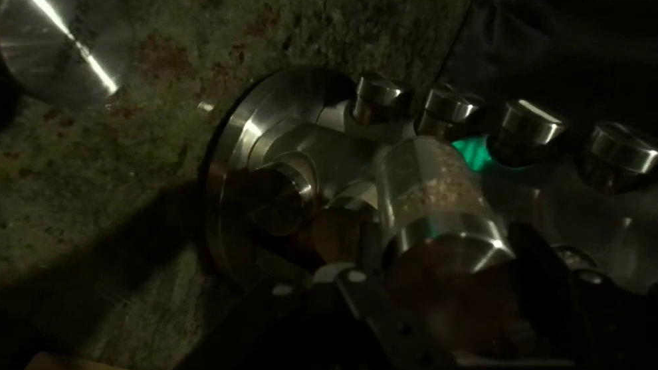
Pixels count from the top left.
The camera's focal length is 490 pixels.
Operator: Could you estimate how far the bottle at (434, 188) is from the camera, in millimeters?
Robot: 167mm
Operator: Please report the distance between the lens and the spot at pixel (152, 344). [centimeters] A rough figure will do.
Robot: 35cm
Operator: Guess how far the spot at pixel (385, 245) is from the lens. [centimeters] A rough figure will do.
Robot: 15cm
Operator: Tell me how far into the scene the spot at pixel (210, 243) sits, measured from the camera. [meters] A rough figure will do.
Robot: 0.35m
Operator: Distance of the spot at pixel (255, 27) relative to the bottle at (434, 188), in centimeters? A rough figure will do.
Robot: 23cm
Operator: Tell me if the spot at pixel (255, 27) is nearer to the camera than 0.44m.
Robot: yes
